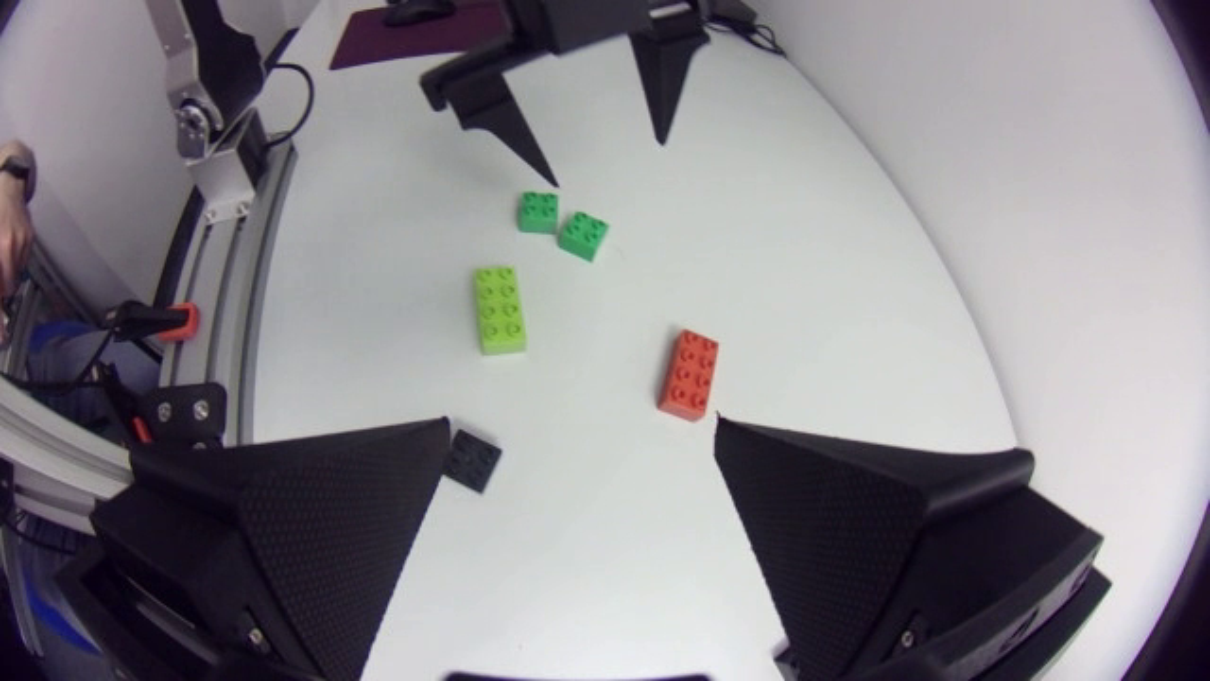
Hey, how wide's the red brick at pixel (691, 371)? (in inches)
about 1.4 in
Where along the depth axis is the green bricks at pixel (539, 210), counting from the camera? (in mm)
about 357 mm
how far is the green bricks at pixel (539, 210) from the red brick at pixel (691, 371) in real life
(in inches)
about 7.2 in
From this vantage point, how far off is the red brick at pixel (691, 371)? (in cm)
about 30.8 cm
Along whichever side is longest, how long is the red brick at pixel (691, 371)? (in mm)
about 65 mm
